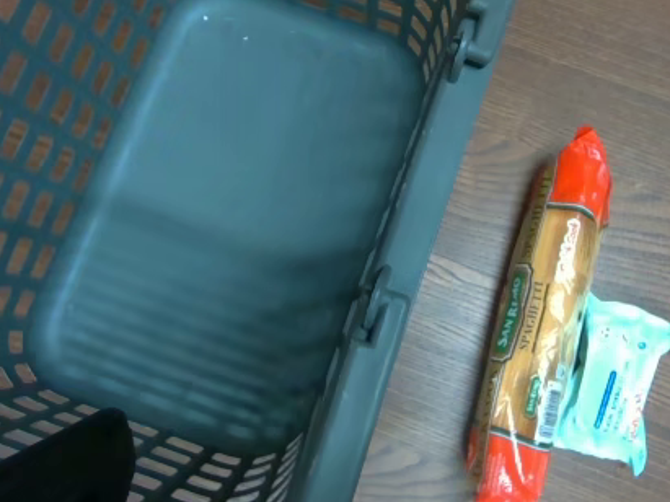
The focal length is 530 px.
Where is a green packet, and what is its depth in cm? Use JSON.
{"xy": [626, 338], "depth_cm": 42.4}
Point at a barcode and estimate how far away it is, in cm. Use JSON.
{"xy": [555, 390], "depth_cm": 39.0}
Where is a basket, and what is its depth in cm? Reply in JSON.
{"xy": [178, 126], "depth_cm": 44.1}
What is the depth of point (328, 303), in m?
0.425
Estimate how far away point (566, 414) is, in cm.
41.5
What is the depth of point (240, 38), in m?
0.455
